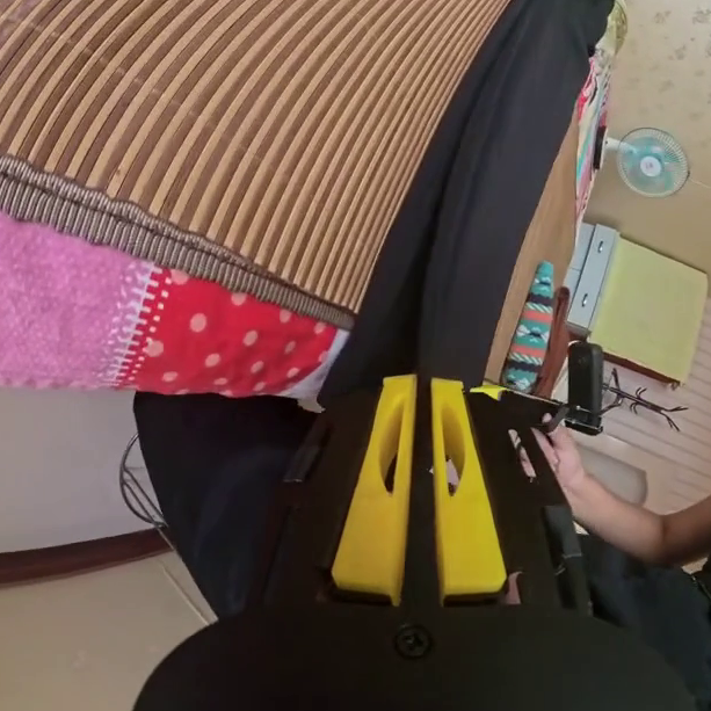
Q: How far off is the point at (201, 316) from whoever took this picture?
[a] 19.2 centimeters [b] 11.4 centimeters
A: a
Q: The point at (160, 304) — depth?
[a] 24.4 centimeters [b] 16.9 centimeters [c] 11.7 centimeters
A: b
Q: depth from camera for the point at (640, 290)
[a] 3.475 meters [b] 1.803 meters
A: b
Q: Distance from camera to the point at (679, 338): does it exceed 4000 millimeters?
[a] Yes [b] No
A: b
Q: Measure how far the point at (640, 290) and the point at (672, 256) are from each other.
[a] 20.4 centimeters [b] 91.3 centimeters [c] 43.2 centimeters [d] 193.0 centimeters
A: c
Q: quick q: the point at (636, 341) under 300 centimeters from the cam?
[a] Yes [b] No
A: a
